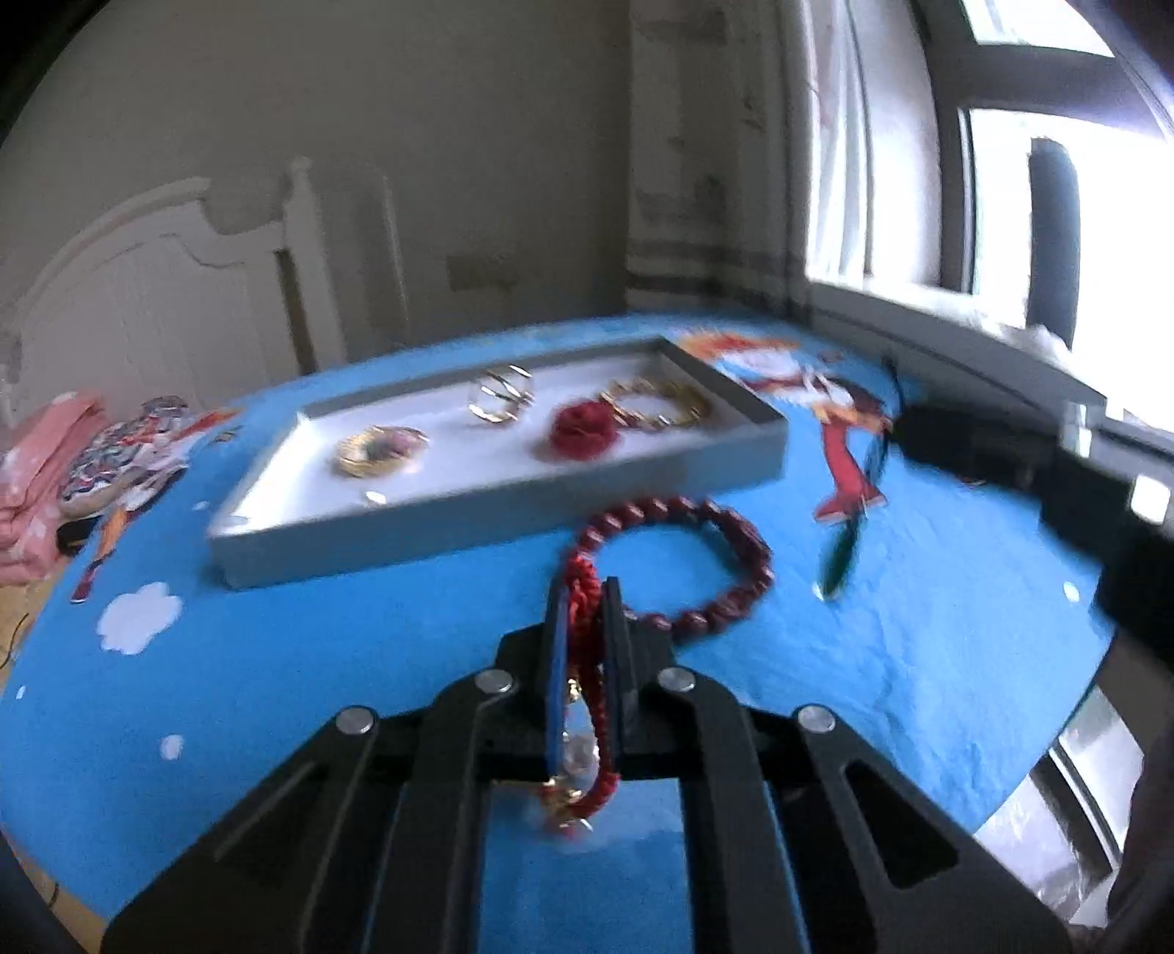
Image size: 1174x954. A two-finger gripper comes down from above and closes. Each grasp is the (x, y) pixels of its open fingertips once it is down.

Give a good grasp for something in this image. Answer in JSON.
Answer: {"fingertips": [[800, 564], [872, 570]]}

